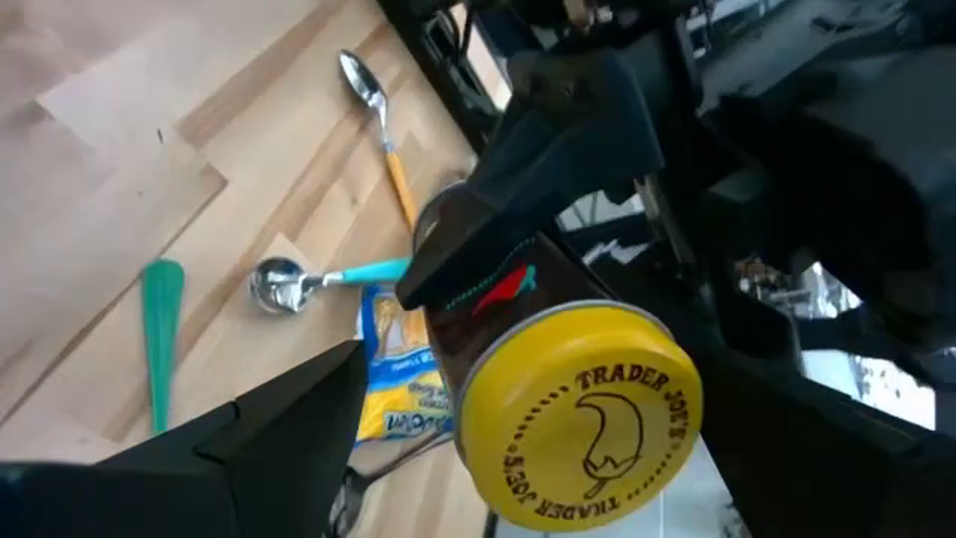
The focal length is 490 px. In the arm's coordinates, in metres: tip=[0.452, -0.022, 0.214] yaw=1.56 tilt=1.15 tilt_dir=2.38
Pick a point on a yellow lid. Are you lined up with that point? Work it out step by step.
Yellow lid: pixel (583, 405)
Where the gripper would land if lowered straight down: (104, 415)
Error right in the picture ≈ -0.014 m (measured in the arm's xy plane; from this camera angle, the point appears right of the landing spot)
Error up in the picture ≈ -0.013 m (measured in the arm's xy plane; from this camera angle, the point appears above the landing spot)
Picture right, in the arm's axes = (cos(yaw), sin(yaw)) = (cos(1.56), sin(1.56)) = (0.011, 1.000)
Picture up, in the arm's axes = (-sin(yaw), cos(yaw)) = (-1.000, 0.011)
Move = error right × picture right + error up × picture up = -0.014 × (0.011, 1.000) + (-0.013) × (-1.000, 0.011) = (0.013, -0.014) m
New position = tip + move = (0.452, -0.022) + (0.013, -0.014) = (0.465, -0.036) m
Distance to move = √(0.013² + (-0.014)²) = 0.019 m
Lined up (within 0.02 m)? 0.019 < 0.02, so yes
